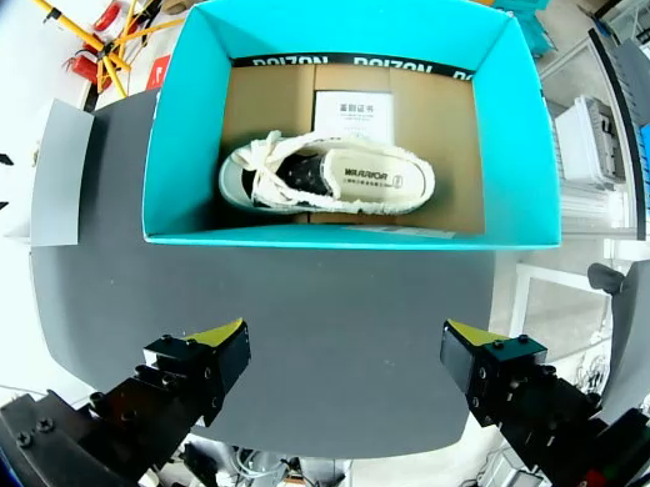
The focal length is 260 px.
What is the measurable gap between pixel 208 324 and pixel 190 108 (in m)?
0.307

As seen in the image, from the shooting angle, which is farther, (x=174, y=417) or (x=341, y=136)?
(x=341, y=136)

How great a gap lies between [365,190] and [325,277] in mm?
127

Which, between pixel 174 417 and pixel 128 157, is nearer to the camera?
pixel 174 417

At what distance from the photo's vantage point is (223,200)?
352 mm

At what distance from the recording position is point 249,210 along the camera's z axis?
1.040 ft

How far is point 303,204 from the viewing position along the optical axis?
0.873 ft

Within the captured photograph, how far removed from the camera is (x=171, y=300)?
373 millimetres

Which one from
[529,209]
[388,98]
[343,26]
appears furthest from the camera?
[388,98]

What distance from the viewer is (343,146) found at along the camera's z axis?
272 millimetres

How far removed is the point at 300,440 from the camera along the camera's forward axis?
0.372 metres

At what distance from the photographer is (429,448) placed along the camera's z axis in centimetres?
35.8

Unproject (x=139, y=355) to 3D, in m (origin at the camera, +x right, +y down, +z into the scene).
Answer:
(-0.367, 0.219, 0.388)

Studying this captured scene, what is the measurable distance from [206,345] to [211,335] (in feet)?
0.039

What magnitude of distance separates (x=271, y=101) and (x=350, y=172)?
17.3 cm

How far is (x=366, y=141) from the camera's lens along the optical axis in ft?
0.885

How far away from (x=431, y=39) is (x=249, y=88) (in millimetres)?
274

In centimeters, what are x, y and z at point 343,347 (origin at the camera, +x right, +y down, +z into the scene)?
(2.4, 14.9, 35.6)

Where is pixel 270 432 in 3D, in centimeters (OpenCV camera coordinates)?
(-10.4, 33.6, 37.5)

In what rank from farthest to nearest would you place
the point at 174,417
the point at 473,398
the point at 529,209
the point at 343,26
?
the point at 343,26 → the point at 529,209 → the point at 473,398 → the point at 174,417

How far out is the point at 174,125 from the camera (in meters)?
0.233

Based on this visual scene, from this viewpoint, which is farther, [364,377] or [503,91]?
[364,377]

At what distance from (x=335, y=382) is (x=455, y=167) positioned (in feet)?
1.181
